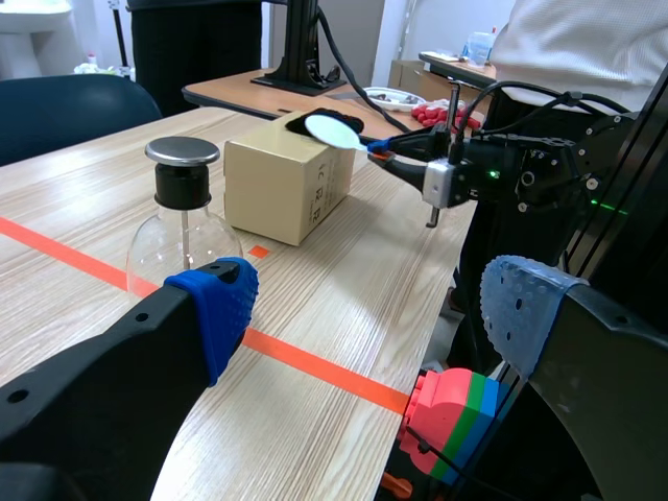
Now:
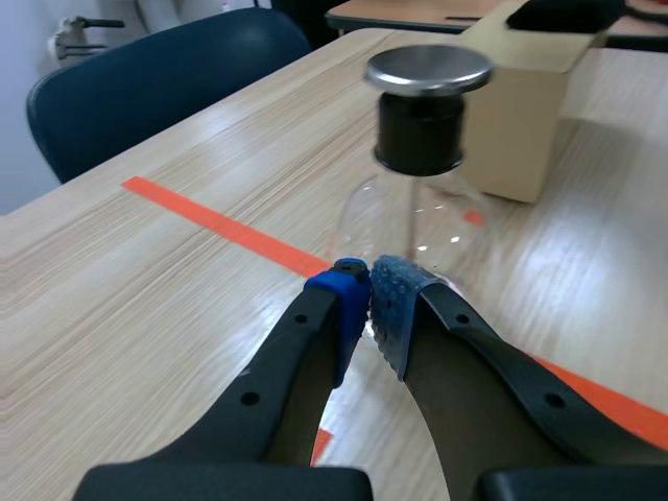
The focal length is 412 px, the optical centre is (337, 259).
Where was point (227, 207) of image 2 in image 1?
[58, 234]
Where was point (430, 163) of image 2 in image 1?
[187, 203]
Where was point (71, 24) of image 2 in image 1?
out of view
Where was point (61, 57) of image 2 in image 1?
out of view
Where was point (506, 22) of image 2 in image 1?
[285, 125]
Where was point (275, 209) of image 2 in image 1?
[102, 238]
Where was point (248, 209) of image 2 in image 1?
[78, 237]
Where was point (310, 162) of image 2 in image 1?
[140, 206]
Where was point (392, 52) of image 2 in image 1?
[168, 140]
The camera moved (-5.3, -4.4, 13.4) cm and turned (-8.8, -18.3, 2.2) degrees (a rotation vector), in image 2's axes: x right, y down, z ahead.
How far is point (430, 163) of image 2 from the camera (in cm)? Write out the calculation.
Match in image 1: (187, 203)
Lens distortion: small
With the camera's turn undone = (187, 203) rotated by (8.8, 18.3, -2.2) degrees = (319, 145)
Parallax in x = 319 - 430 = -111 px
Pixels from centre = 319 - 337 = -18 px
Depth = (focal length * move right - pixels from centre * move ahead) / parallax = (412 * (-5.3) - (-18) * 13.4) / (-111) = (-2183.6 - (-241.2)) / (-111) = -1942.4 / (-111) = 17.5 cm
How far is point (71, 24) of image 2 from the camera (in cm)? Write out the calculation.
Match in image 1: out of view, so can't triangulate
Estimated depth ≈ 175.9 cm
